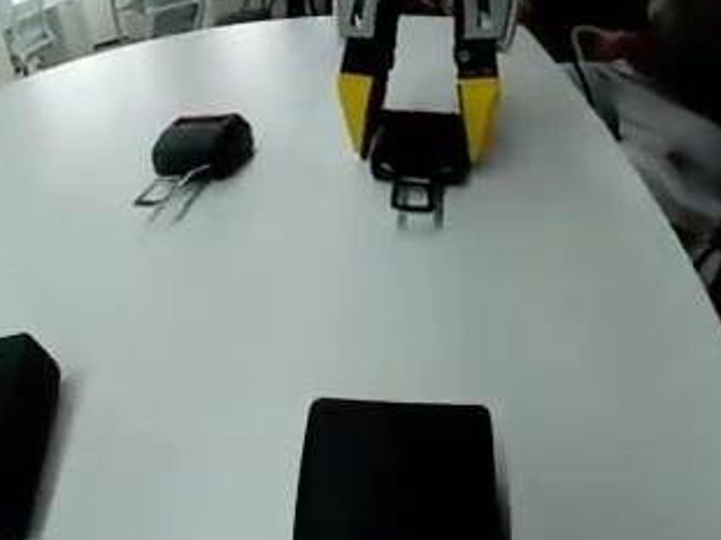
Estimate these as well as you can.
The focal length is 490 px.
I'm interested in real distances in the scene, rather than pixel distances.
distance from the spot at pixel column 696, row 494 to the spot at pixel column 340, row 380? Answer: 0.132 metres
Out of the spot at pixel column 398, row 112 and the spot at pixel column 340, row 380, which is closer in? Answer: The spot at pixel column 340, row 380
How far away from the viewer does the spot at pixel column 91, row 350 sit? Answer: 0.184 metres
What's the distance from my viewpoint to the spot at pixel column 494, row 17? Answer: 0.234 metres
